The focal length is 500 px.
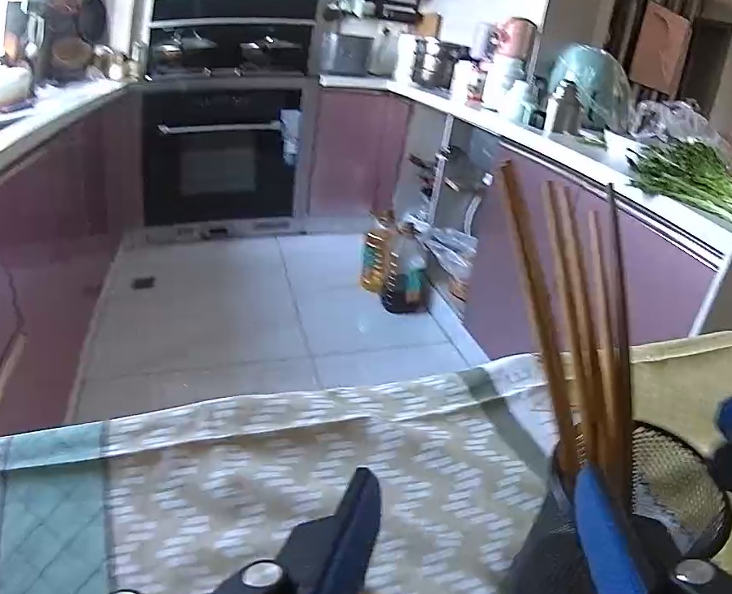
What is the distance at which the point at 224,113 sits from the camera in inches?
84.36

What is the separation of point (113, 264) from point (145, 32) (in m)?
1.284

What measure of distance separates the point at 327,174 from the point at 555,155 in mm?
1507

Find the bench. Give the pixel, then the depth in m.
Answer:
[230,500], 0.270 m

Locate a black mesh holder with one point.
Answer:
[558, 581]

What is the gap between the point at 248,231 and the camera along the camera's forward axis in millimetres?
2454

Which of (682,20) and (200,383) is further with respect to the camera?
(682,20)

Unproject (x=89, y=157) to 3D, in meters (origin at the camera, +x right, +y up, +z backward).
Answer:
(-1.036, 0.521, -1.582)

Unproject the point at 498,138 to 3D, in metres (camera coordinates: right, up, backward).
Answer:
(0.390, 0.496, -1.454)

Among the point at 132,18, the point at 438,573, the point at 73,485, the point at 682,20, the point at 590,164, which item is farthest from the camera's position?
the point at 682,20

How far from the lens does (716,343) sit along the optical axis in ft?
1.558

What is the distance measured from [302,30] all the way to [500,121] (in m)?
1.544

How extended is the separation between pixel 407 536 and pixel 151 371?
1.478m

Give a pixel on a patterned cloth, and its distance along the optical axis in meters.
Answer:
[279,459], 0.299 meters

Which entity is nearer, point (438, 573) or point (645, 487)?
point (438, 573)

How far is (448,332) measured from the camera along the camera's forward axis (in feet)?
5.964

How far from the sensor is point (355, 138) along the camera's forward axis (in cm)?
237.7

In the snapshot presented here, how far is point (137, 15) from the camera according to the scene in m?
2.193

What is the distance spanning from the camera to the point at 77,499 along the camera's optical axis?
254 mm

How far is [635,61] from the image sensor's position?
303.6cm
